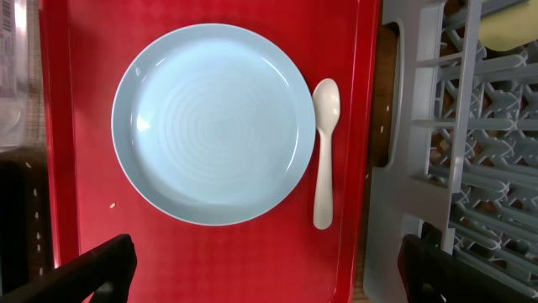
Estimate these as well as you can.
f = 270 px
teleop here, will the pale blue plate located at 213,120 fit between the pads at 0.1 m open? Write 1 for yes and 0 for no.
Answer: 0
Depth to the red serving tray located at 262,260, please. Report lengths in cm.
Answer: 29.7 cm
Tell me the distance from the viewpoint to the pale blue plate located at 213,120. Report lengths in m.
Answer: 0.267 m
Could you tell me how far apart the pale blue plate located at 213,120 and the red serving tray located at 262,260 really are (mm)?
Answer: 159 mm
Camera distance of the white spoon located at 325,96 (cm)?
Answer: 27.7 cm
